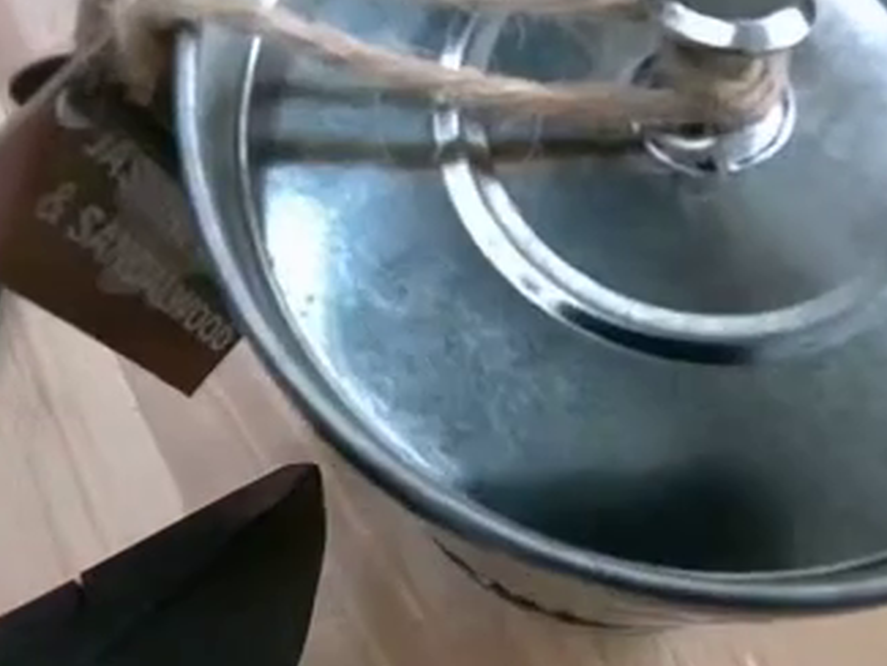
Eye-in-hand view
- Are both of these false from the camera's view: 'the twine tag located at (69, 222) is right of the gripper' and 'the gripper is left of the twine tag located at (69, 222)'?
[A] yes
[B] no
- A
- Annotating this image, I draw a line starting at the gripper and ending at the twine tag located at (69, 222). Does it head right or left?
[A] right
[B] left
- B
